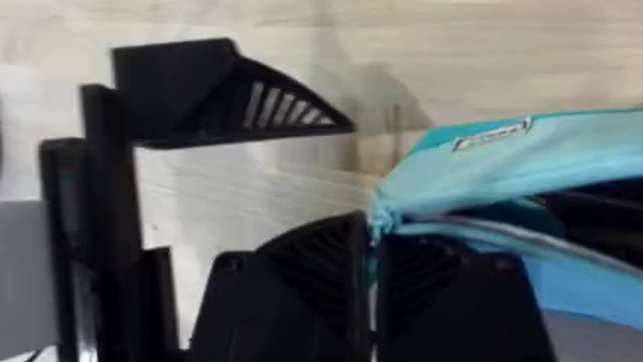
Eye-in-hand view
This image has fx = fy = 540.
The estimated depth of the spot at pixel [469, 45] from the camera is 301 millimeters.
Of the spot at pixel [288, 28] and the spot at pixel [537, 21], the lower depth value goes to the spot at pixel [537, 21].
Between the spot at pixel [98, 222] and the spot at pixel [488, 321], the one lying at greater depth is the spot at pixel [98, 222].
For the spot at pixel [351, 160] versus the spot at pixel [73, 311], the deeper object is the spot at pixel [351, 160].
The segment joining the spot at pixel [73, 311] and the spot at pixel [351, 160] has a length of 186 millimeters.
